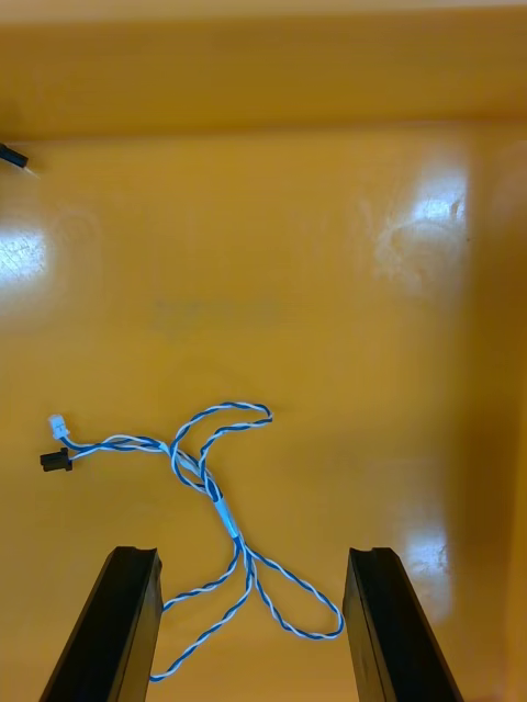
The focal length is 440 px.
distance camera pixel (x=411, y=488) 189 mm
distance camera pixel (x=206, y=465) 182 mm
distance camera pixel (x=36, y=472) 178 mm
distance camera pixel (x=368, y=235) 168 mm
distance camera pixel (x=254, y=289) 169 mm
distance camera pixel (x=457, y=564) 198 mm
